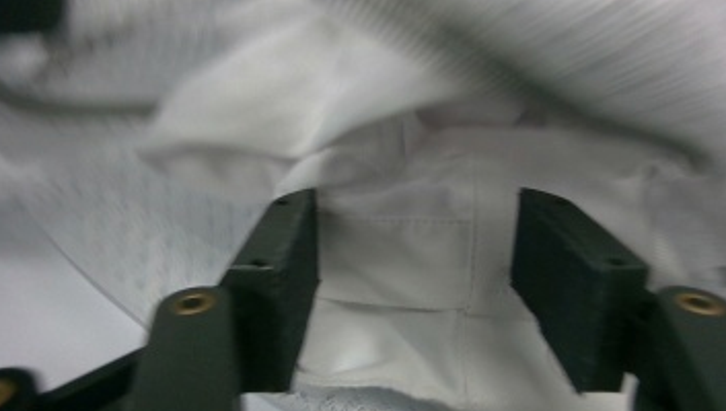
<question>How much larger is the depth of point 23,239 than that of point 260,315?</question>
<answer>9.0 centimetres</answer>
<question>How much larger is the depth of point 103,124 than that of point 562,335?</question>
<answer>7.6 centimetres</answer>
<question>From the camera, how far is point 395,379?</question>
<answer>9.7 centimetres</answer>
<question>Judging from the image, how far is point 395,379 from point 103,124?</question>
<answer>13.2 centimetres</answer>
